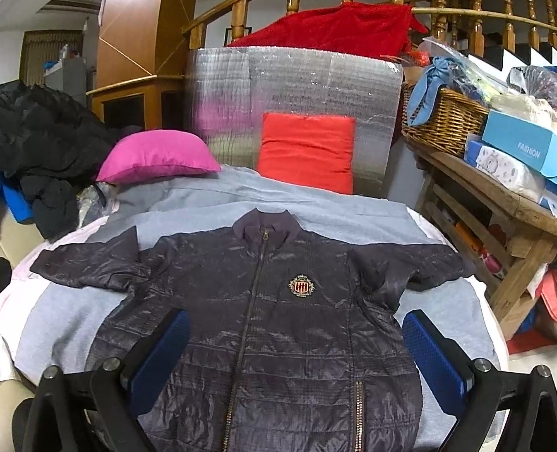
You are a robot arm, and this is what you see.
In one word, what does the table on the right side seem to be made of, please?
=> Wood
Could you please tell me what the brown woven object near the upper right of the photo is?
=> A wicker basket
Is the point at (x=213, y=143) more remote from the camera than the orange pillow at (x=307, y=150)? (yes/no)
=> yes
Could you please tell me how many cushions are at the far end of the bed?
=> There are two cushions at the far end of the bed.
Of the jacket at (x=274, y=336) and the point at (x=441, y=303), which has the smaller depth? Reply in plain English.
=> Depth-wise, of the jacket at (x=274, y=336) and the point at (x=441, y=303), the nearer is the jacket at (x=274, y=336).
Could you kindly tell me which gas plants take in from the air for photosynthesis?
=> Carbon dioxide
